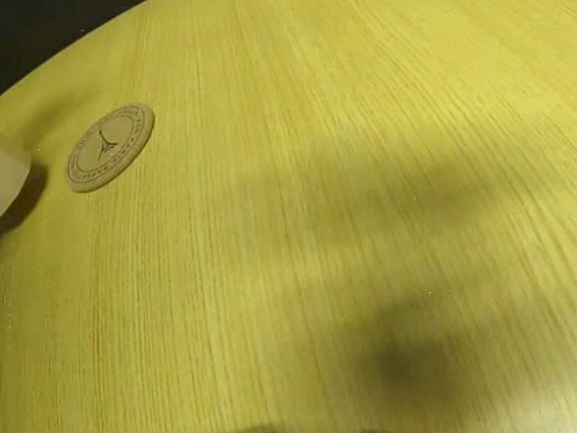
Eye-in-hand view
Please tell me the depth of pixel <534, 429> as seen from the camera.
4.8 in

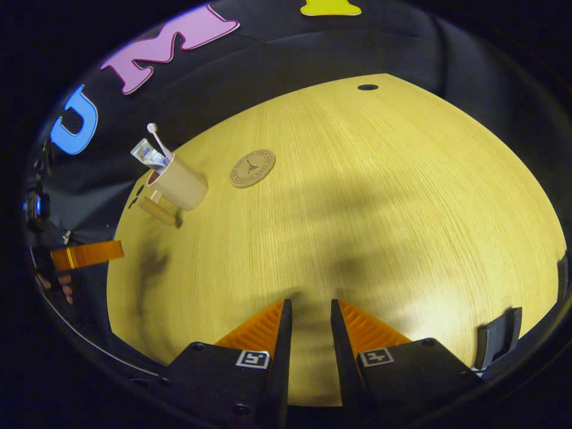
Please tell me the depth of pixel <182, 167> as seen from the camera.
11.1 in

